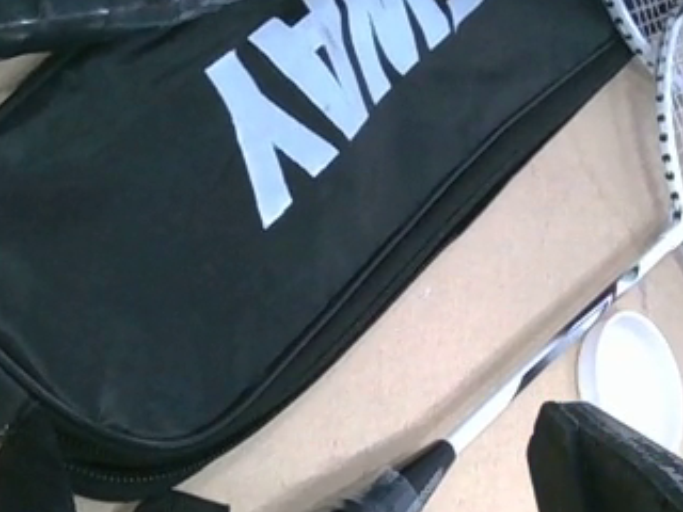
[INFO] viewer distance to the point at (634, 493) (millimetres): 116
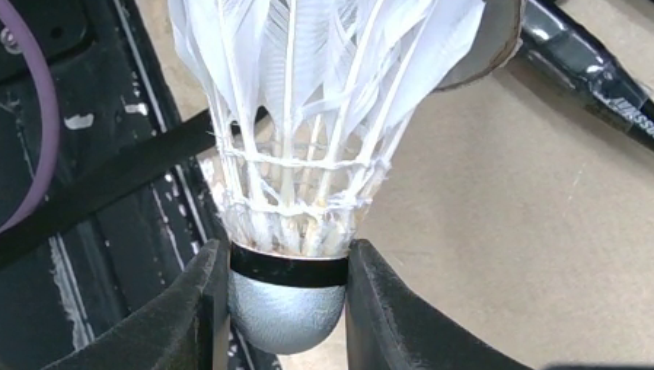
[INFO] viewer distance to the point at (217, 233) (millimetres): 279
